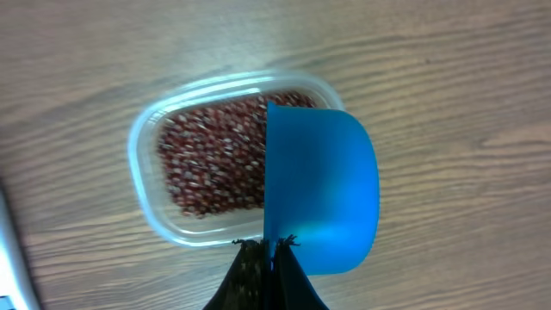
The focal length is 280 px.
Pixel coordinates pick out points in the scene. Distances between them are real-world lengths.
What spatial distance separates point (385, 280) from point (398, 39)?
9.92 inches

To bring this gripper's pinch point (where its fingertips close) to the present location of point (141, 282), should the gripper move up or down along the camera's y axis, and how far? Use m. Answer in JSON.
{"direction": "down", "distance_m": 0.095}

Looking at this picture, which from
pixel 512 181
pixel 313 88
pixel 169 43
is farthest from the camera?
pixel 512 181

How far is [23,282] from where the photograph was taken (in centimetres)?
25.5

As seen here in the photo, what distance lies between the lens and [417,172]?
0.290 meters

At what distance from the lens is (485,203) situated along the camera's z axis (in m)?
0.302

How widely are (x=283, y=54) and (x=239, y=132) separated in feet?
0.300

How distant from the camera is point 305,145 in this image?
0.111m

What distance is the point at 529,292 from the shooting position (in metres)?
0.322

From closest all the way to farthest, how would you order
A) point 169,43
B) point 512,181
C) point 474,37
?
point 169,43 → point 474,37 → point 512,181

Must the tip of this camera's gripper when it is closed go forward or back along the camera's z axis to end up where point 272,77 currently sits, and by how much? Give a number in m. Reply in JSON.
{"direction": "forward", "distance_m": 0.103}

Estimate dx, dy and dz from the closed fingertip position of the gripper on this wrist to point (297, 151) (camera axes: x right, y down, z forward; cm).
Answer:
(1.0, -3.6, 1.5)

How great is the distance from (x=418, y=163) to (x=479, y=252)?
130mm

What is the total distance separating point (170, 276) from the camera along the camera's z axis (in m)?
0.282

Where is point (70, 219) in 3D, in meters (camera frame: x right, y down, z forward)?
(-0.194, 0.063, 0.265)

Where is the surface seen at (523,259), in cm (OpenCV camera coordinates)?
(28.5, 12.1, 31.5)

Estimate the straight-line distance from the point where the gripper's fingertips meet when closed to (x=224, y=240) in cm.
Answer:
13.9

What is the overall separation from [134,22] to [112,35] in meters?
0.023

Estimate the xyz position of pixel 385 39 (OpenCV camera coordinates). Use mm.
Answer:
(108, -111, 269)

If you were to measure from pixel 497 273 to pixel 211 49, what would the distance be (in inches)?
15.47

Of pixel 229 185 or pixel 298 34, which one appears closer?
pixel 229 185

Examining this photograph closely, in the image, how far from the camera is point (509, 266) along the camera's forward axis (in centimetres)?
31.5

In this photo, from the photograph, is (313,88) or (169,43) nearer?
(313,88)

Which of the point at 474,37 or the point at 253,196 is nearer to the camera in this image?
the point at 253,196

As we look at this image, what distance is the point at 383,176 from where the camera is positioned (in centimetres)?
28.7

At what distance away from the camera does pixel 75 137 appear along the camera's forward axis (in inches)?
10.06

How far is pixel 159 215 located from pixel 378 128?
21.5 cm
